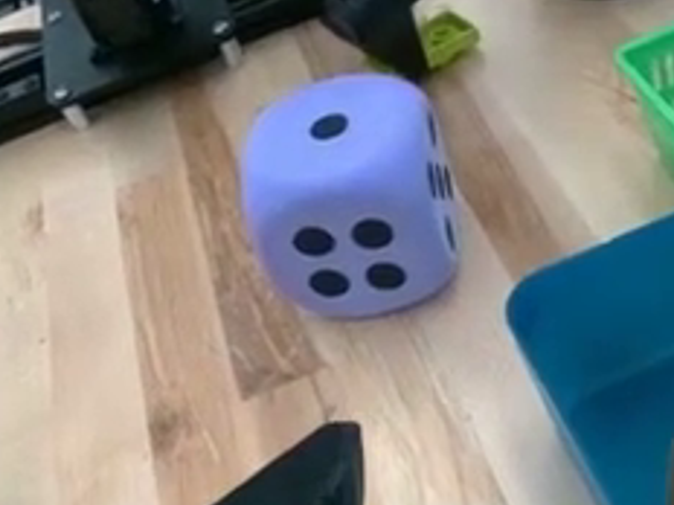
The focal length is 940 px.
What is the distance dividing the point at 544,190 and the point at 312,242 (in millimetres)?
128

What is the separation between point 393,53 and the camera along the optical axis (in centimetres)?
51.7

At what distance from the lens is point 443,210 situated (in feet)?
1.319

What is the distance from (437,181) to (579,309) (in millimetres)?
95

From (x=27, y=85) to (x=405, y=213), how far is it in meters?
0.345

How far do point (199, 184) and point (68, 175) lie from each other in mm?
98

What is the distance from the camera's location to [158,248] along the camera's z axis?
512mm

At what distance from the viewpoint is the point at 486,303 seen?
414 millimetres

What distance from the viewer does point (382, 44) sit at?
1.462ft

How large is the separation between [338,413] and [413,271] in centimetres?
6.8

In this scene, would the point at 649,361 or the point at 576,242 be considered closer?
the point at 649,361

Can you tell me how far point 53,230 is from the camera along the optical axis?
0.553 meters

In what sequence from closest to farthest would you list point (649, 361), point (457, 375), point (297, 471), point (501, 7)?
point (297, 471)
point (649, 361)
point (457, 375)
point (501, 7)

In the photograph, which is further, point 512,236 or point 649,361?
point 512,236

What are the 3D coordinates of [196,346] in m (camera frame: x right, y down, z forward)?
(-0.065, 0.045, 0.452)

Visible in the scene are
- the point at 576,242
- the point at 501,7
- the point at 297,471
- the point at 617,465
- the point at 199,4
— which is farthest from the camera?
the point at 199,4

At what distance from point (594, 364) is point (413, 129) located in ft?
0.393

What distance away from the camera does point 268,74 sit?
1.975ft

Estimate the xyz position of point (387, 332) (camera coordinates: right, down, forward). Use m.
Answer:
(0.024, 0.036, 0.420)

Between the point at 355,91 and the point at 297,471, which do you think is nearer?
the point at 297,471

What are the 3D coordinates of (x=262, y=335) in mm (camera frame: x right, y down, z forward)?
(-33, 39, 443)

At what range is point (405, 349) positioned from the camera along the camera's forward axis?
0.410m

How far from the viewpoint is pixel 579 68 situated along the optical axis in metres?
0.513
